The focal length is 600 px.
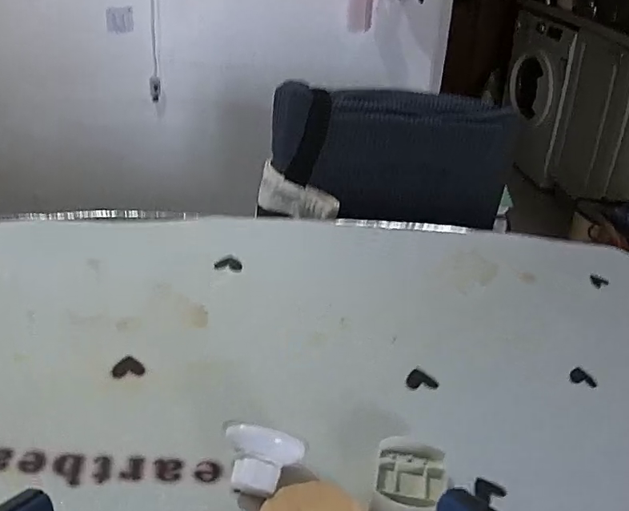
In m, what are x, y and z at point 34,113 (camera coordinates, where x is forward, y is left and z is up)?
(1.229, 0.623, 0.344)

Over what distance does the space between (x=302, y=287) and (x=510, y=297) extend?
0.722 feet

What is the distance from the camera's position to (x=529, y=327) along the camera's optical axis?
0.56 metres

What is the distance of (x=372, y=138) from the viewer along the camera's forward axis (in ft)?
2.84

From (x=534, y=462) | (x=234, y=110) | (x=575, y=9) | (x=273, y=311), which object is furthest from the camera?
(x=575, y=9)

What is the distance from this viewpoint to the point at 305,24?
1.21 m

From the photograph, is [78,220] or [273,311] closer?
[273,311]

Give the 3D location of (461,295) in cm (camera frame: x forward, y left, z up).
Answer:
(59.9, -15.1, -3.8)

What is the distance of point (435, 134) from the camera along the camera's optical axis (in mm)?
870

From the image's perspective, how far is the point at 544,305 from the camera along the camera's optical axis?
600 mm

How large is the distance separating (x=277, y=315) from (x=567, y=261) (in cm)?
38.2

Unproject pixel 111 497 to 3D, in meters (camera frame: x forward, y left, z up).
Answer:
(0.349, 0.131, -0.156)

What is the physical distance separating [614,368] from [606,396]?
0.154 ft

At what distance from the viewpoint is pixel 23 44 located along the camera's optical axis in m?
1.15

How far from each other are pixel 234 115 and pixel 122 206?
1.118ft

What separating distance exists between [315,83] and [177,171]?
1.208ft

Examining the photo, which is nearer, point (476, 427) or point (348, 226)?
point (476, 427)

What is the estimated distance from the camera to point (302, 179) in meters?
0.90

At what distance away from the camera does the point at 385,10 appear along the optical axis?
1.20m

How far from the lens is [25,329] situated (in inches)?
19.03

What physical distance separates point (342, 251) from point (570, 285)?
266 mm

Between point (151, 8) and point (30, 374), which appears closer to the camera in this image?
point (30, 374)

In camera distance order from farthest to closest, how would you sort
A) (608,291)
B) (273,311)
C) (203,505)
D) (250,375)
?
1. (608,291)
2. (273,311)
3. (250,375)
4. (203,505)
